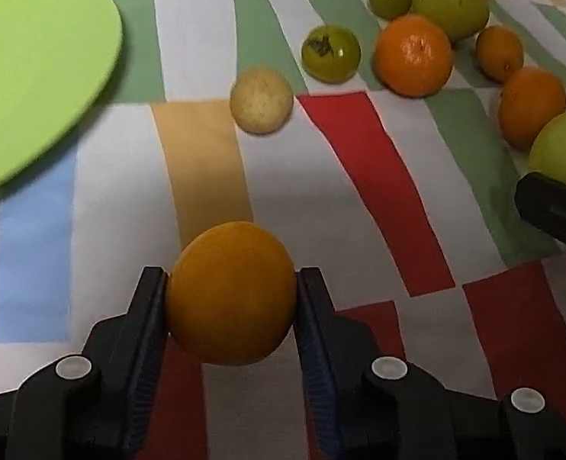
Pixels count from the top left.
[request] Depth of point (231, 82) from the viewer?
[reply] ~8.6 inches
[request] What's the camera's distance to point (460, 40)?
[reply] ~10.7 inches
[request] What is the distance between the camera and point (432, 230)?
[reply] ~7.3 inches
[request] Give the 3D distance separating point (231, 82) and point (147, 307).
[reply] ~5.9 inches
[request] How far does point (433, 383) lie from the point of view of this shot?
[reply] ~3.1 inches
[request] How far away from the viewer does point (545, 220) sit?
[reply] ~6.0 inches
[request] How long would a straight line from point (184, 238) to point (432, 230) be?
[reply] ~3.9 inches
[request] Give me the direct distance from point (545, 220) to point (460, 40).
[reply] ~6.7 inches
